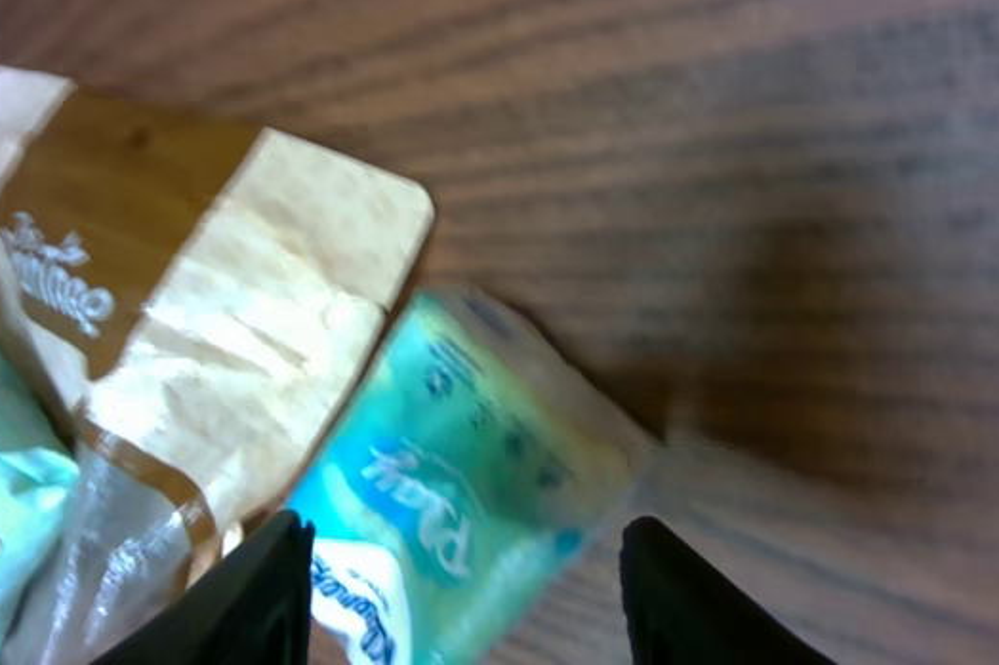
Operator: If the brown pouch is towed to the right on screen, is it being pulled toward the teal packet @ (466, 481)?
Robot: yes
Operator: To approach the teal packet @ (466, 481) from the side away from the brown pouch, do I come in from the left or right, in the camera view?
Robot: right
